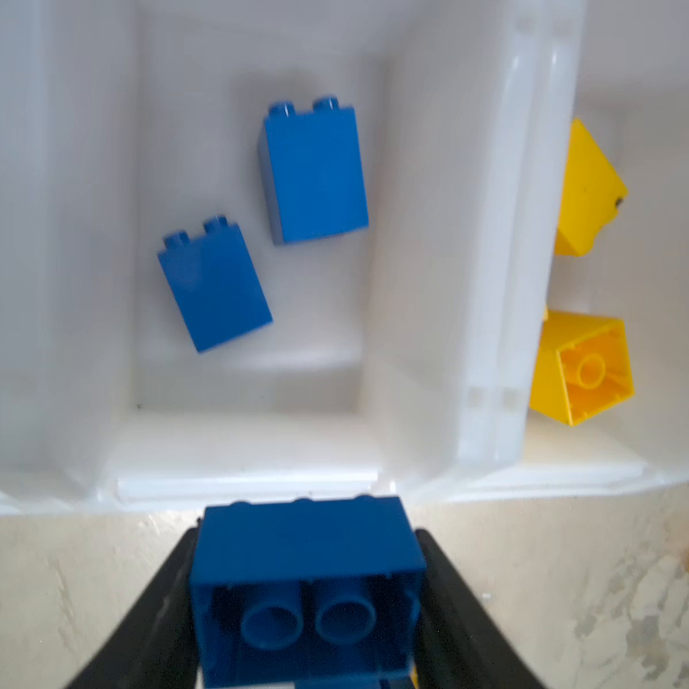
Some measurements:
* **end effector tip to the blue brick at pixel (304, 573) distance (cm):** 1.9
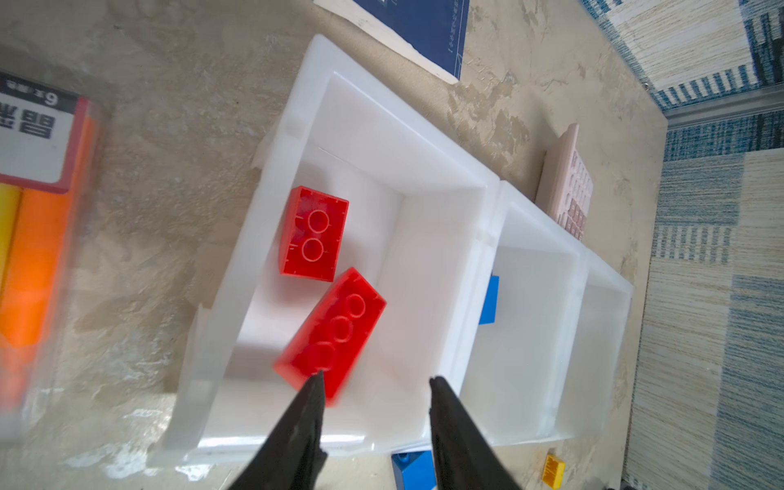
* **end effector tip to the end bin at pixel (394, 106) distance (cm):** 10.8
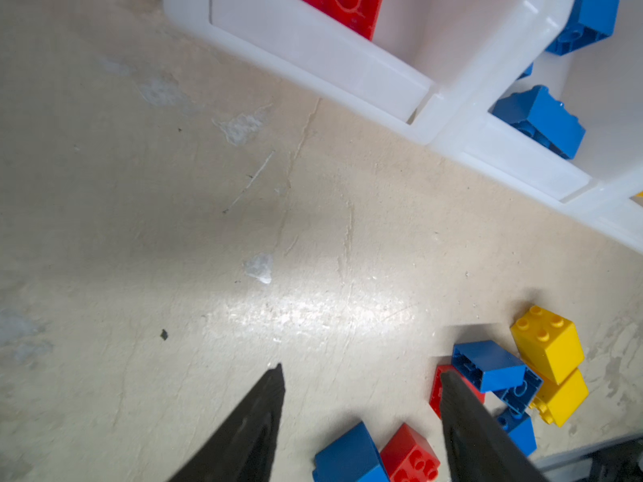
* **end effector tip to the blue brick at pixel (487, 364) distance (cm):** 13.6
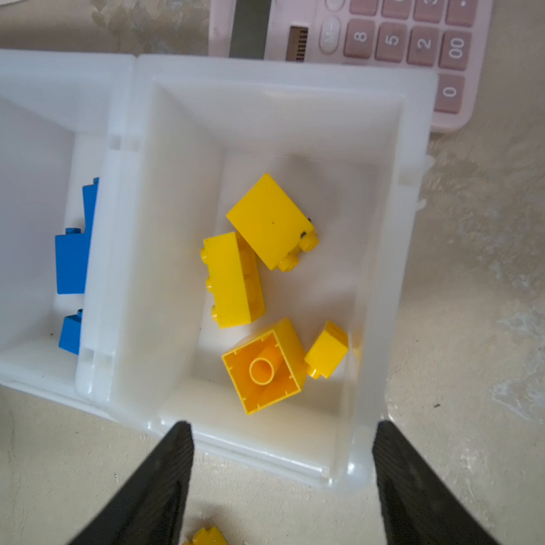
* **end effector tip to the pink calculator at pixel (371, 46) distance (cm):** 18.4
